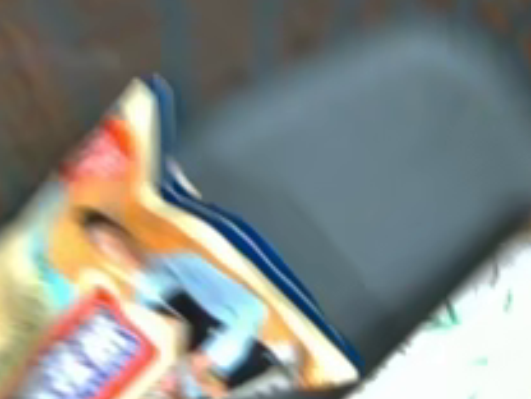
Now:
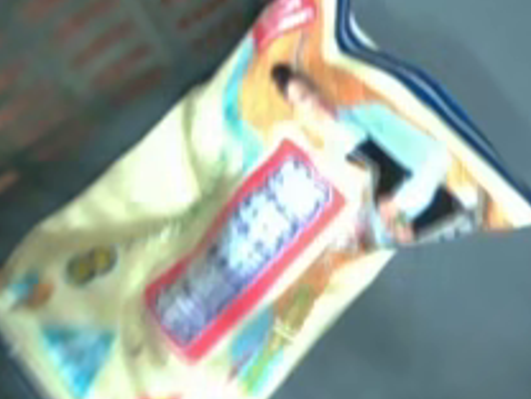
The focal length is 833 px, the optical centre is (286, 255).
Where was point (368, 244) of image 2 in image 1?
[181, 398]
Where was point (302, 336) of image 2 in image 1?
out of view
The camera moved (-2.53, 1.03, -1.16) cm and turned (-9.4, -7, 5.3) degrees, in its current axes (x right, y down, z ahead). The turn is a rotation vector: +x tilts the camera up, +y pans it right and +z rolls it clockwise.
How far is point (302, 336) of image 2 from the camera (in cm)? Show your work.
Same point in image 1: out of view, so can't triangulate
Depth by eye ≈ 30.3 cm
